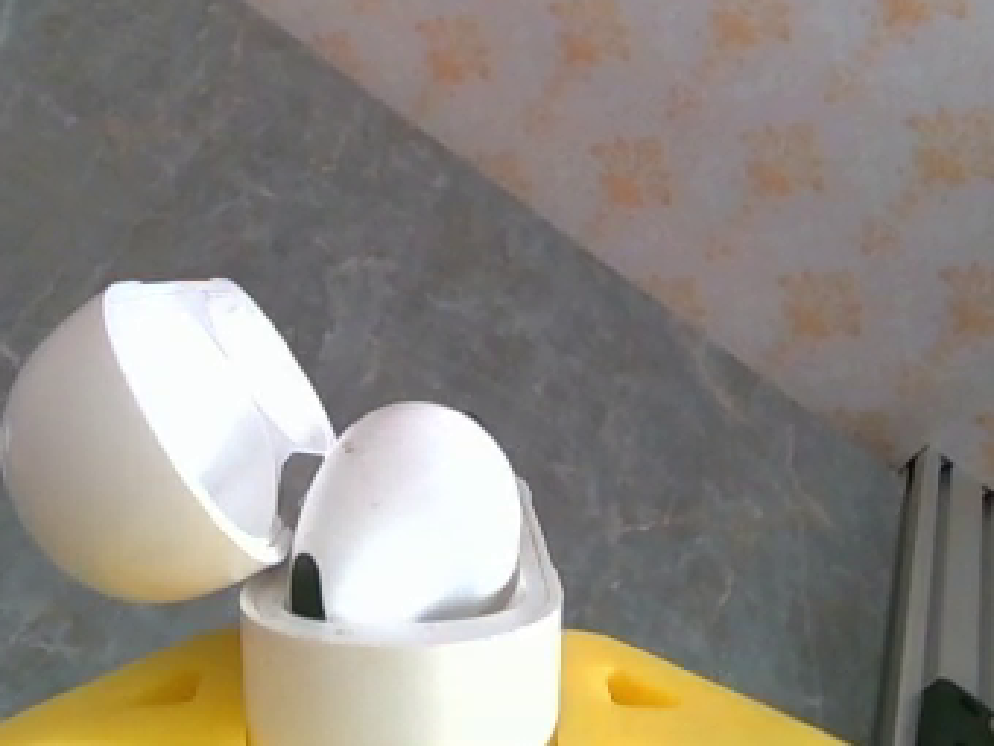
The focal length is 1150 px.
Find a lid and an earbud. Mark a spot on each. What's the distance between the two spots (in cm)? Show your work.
Lid: pixel (159, 411), depth ≈ 6.9 cm
Earbud: pixel (407, 536), depth ≈ 7.2 cm
Difference across the image ≈ 1.7 cm
Depth difference = 7.2 - 6.9 = 0.3 cm
Distance = √(difference across the image² + depth difference²) = √(1.7² + 0.3²) = 1.7 cm
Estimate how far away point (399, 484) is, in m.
0.074
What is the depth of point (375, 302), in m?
0.559
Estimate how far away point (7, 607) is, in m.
0.349
